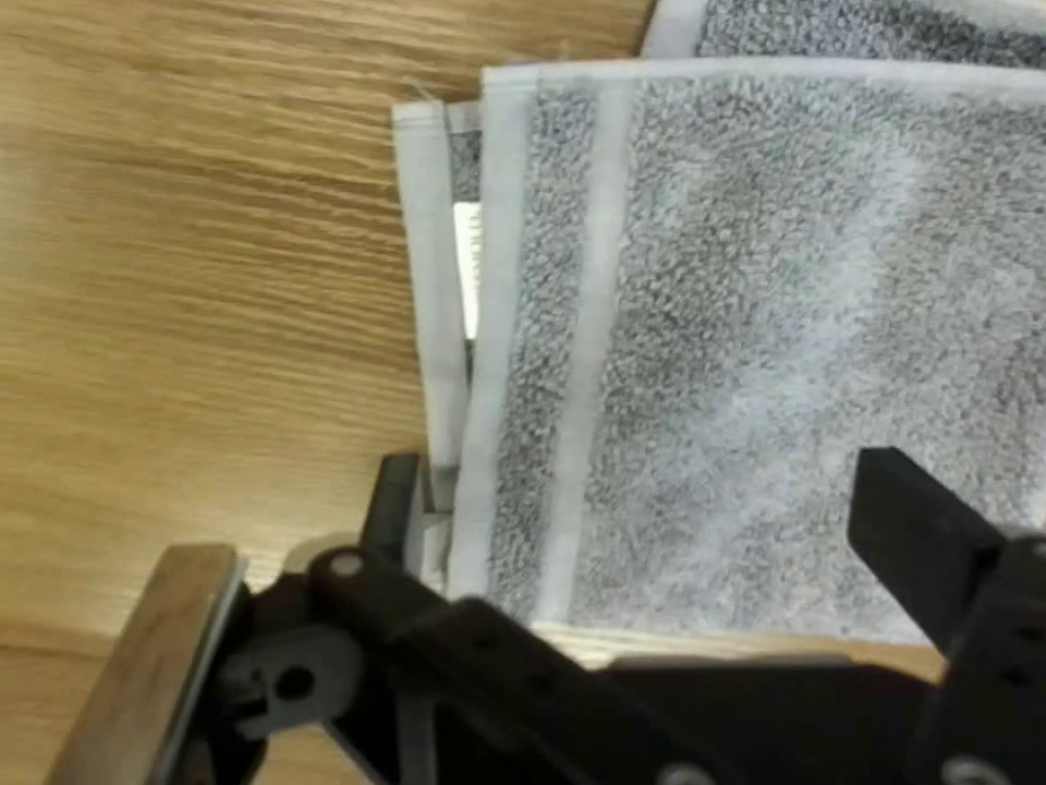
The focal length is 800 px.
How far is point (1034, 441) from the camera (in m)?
0.250
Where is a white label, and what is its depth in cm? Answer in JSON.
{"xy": [469, 208], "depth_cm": 23.5}
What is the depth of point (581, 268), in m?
0.239
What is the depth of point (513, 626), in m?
0.094
